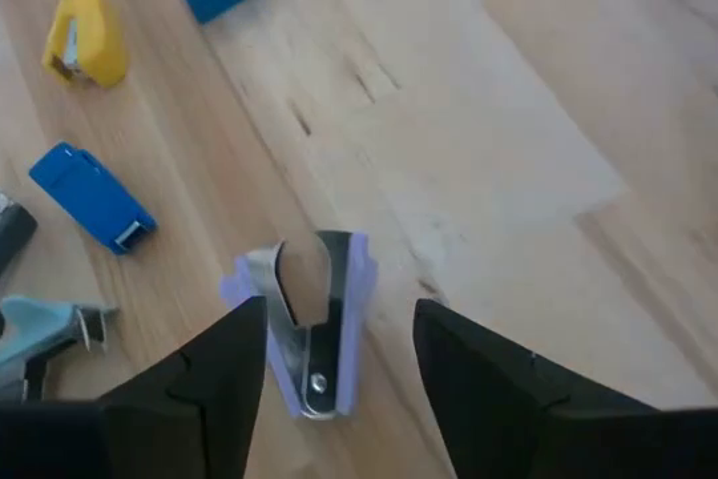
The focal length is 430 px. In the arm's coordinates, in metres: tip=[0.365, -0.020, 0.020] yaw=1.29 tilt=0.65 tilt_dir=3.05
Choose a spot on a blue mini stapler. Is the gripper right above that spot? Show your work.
Blue mini stapler: at (91, 198)
Spot straight below the gripper: (346, 321)
Offset right in the picture: about -0.083 m
Offset up in the picture: about 0.040 m
Picture right, in the arm's axes = (cos(yaw), sin(yaw)) = (cos(1.29), sin(1.29)) = (0.277, 0.961)
Picture up, in the arm's axes = (-sin(yaw), cos(yaw)) = (-0.961, 0.277)
Move = offset right * picture right + offset up * picture up = -0.083 * (0.277, 0.961) + 0.040 * (-0.961, 0.277) = (-0.061, -0.069) m
Target = tip + move = (0.365, -0.020) + (-0.061, -0.069) = (0.304, -0.089) m
Distance to move = sqrt((-0.061)^2 + (-0.069)^2) = 0.092 m
Lined up (within 0.02 m)? 0.092 >= 0.02, so no
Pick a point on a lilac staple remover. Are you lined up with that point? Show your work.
Lilac staple remover: at (325, 349)
Spot straight below the gripper: (346, 321)
Offset right in the picture: about -0.006 m
Offset up in the picture: about -0.008 m
Picture right, in the arm's axes = (cos(yaw), sin(yaw)) = (cos(1.29), sin(1.29)) = (0.277, 0.961)
Picture up, in the arm's axes = (-sin(yaw), cos(yaw)) = (-0.961, 0.277)
Move = offset right * picture right + offset up * picture up = -0.006 * (0.277, 0.961) + (-0.008) * (-0.961, 0.277) = (0.006, -0.008) m
Target = tip + move = (0.365, -0.020) + (0.006, -0.008) = (0.371, -0.028) m
Distance to move = sqrt(0.006^2 + (-0.008)^2) = 0.010 m
Lined up (within 0.02 m)? 0.010 < 0.02, so yes
